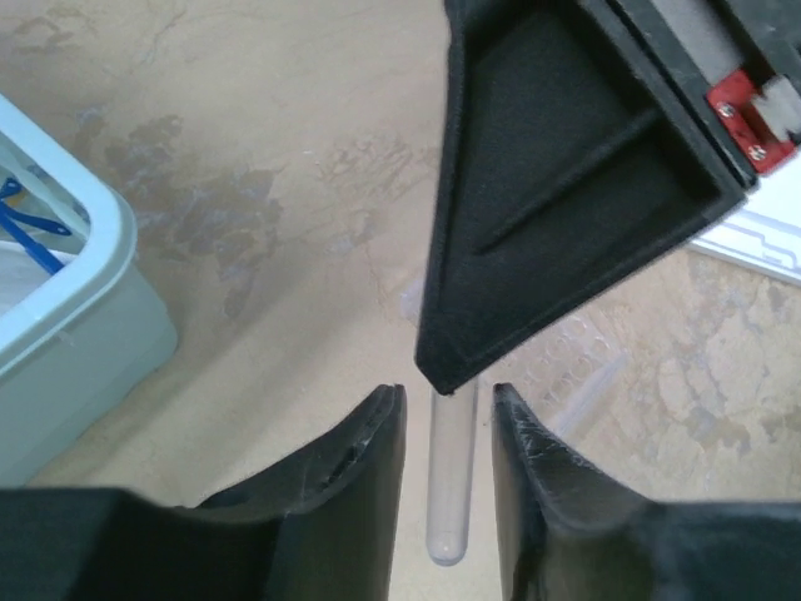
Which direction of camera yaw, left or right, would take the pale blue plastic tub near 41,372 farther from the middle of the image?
right
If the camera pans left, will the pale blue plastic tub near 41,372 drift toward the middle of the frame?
yes
